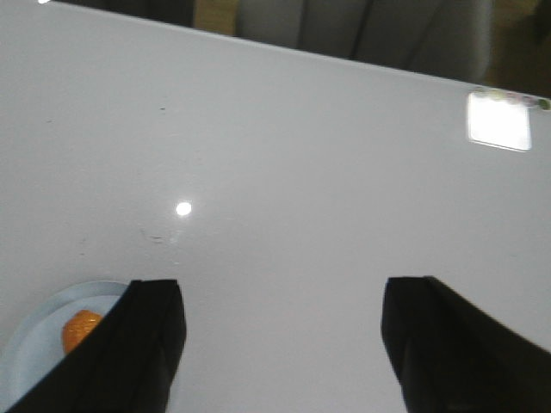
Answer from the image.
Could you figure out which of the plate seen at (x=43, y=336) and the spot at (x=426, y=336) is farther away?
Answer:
plate seen at (x=43, y=336)
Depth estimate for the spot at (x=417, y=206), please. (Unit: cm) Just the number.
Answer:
62.2
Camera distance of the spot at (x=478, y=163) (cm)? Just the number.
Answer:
67.2
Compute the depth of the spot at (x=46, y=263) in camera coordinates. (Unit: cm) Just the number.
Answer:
53.2
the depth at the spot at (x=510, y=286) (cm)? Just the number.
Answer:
57.3
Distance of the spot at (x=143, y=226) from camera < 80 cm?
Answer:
yes
